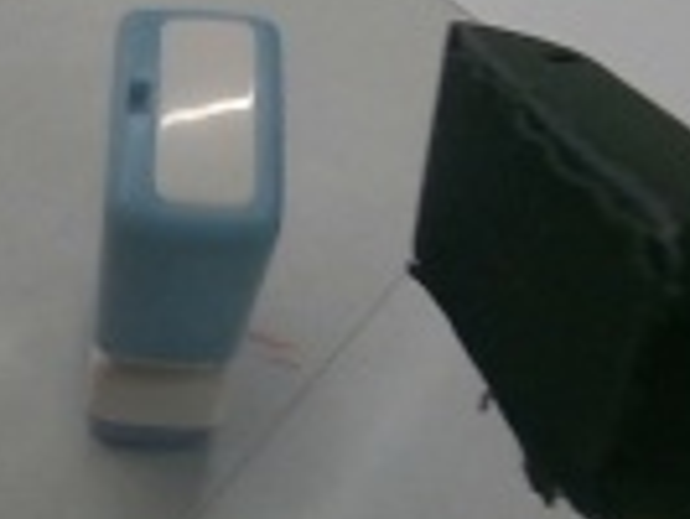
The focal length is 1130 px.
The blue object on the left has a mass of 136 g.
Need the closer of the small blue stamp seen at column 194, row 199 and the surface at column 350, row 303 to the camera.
small blue stamp seen at column 194, row 199
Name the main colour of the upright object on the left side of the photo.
It is mainly light blue.
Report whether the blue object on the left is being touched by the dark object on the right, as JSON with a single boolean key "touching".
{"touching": false}
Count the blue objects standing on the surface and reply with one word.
One
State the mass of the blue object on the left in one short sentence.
Its mass is 136 g.
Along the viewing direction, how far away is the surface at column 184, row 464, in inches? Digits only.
5.5
